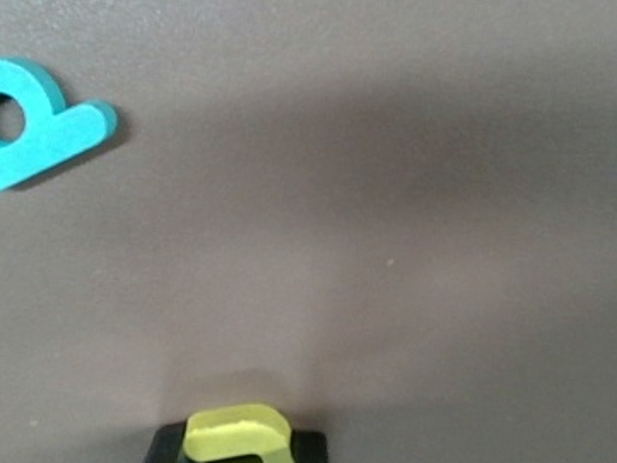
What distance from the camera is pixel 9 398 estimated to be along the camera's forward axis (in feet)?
0.50

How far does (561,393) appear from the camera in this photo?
0.499 feet

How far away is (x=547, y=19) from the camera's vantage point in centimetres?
13.0

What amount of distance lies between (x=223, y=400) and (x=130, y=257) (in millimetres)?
40

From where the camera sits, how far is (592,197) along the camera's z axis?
0.457 feet

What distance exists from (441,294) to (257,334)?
0.137 ft

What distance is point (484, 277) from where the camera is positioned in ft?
0.47

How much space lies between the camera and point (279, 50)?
13.1 cm

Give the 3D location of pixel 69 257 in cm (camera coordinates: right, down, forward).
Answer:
(-5.3, 0.6, 14.3)

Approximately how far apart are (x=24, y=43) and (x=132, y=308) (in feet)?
0.20

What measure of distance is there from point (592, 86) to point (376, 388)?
7.9cm

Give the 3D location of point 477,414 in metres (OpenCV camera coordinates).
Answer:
(0.039, 0.042, 0.154)

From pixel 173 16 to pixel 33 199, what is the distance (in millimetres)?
49

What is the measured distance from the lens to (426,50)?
0.431 feet

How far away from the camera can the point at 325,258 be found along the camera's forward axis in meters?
0.14

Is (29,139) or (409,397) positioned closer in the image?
(29,139)

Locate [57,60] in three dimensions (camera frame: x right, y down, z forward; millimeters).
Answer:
(-51, -35, 132)

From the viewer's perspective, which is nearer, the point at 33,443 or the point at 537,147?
the point at 537,147

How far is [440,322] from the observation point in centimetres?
14.7

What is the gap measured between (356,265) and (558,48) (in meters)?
0.06
